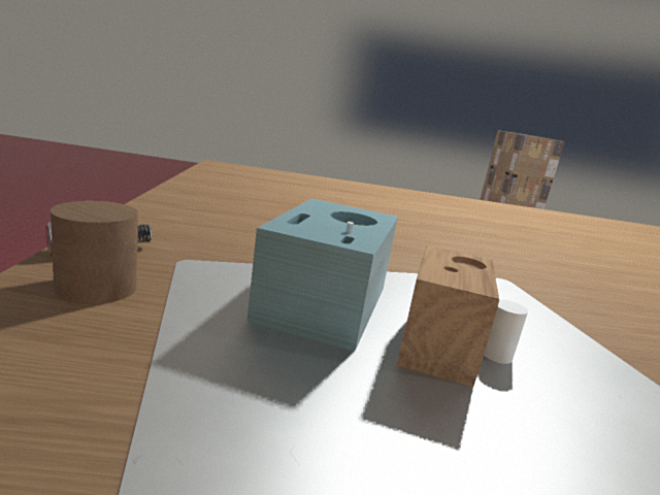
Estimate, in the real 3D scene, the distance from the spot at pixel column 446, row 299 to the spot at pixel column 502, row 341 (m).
Approximately 0.08 m
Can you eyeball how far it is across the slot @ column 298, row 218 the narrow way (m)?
Approximately 0.01 m
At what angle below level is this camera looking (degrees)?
Approximately 18°
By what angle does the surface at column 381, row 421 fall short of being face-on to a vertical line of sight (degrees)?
Approximately 0°
